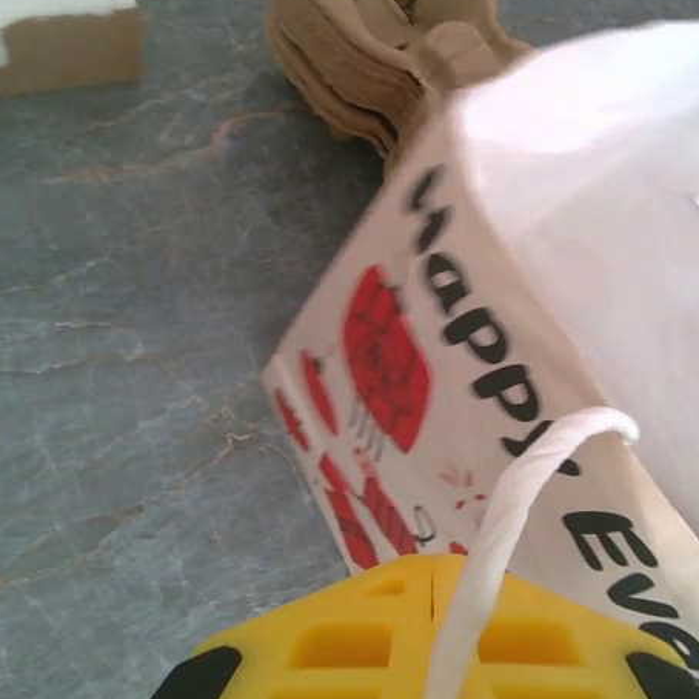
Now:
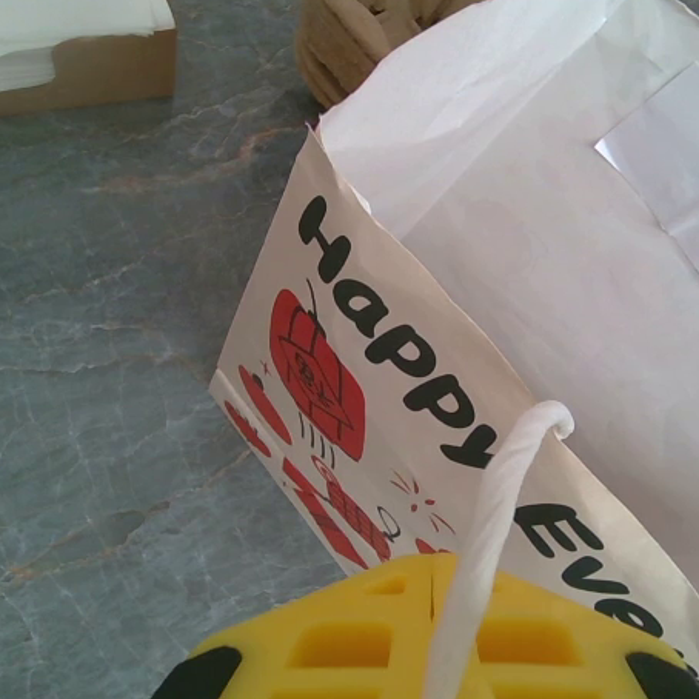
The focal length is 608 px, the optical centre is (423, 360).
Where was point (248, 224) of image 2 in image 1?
[222, 214]
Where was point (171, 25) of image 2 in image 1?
[132, 4]
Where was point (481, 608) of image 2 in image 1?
on the gripper
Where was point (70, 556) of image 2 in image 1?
[38, 565]
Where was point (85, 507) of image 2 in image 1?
[54, 513]
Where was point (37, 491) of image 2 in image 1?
[2, 498]
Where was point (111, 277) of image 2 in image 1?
[77, 273]
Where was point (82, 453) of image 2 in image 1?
[49, 457]
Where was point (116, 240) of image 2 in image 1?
[81, 234]
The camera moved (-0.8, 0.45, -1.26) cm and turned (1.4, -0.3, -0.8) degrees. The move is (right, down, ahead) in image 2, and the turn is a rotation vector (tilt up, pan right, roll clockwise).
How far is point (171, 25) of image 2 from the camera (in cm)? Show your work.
Match in image 1: (132, 4)
Lens distortion: small
Corrected for the turn = (132, 4) rotated by (-1.4, 0.3, 0.8) degrees = (145, 21)
Shift in x = 145 - 171 = -26 px
Pixels from centre = 145 - 423 = -278 px
Depth = (focal length * move right - pixels from centre * move ahead) / shift = (608 * (-0.8) - (-278) * (-1.26)) / (-26) = (-486.4 - 350.28) / (-26) = -836.68 / (-26) = 32.2 cm
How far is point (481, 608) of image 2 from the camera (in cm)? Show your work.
Match in image 1: it moves with the camera, so can't triangulate
Estimated depth ≈ 7.2 cm
